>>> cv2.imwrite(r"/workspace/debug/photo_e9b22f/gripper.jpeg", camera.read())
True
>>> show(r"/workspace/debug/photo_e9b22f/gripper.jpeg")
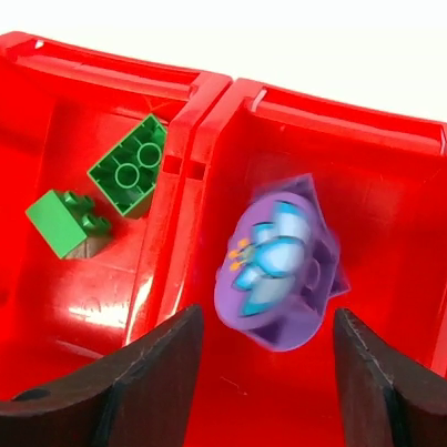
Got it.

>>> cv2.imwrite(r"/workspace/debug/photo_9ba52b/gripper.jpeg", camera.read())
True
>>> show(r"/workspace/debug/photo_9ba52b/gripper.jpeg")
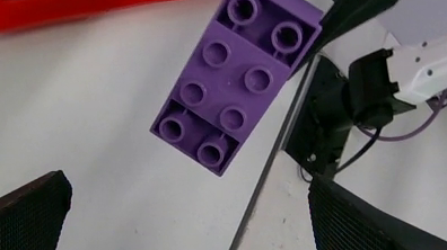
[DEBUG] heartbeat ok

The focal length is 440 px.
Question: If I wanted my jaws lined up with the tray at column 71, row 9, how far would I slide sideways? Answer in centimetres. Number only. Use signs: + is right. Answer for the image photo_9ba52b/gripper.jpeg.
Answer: -13.0

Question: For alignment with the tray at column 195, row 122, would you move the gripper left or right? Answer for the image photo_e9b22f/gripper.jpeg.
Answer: left

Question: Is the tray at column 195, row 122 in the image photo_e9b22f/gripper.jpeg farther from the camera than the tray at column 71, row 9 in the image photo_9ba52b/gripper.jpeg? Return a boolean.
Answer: False

